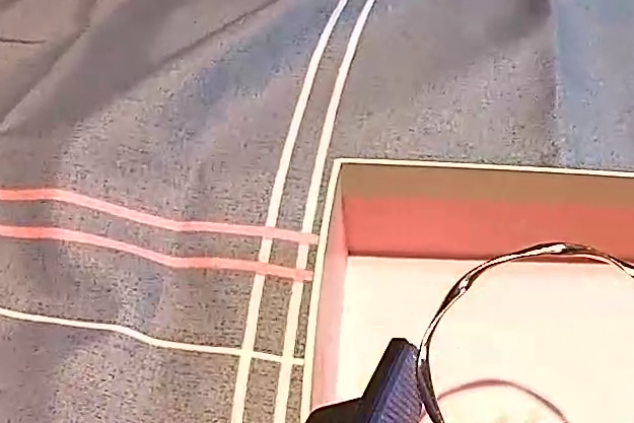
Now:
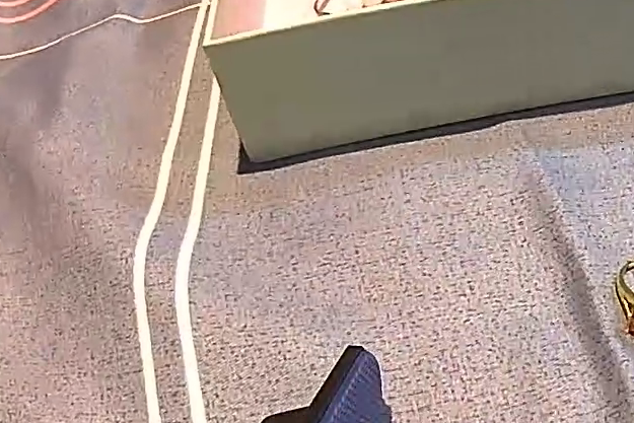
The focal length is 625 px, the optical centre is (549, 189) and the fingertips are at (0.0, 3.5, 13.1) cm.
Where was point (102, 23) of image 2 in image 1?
[97, 331]
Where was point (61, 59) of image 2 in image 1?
[46, 375]
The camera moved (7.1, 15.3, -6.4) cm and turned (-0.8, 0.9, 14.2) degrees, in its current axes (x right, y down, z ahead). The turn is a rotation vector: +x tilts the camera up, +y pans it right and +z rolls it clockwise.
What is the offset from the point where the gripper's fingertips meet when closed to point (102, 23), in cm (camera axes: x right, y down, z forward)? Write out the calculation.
Match in image 1: (97, 331)
Lens distortion: too large to triangulate
Depth by eye ≈ 22.5 cm
Right of the camera ≈ -20.5 cm
Down from the camera ≈ -7.6 cm
From the fingertips = (right, down, depth) − fingertips = (-20.5, -7.6, 22.5) − (0.0, 3.5, 13.1) = (-20.5, -11.1, 9.4) cm
Between the fingers? no
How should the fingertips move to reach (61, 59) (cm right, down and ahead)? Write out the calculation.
Match in image 1: (46, 375)
Lens distortion: too large to triangulate
Depth by eye ≈ 20.5 cm
Right of the camera ≈ -21.2 cm
Down from the camera ≈ -5.7 cm
From the fingertips = (right, down, depth) − fingertips = (-21.2, -5.7, 20.5) − (0.0, 3.5, 13.1) = (-21.2, -9.2, 7.4) cm
Between the fingers? no
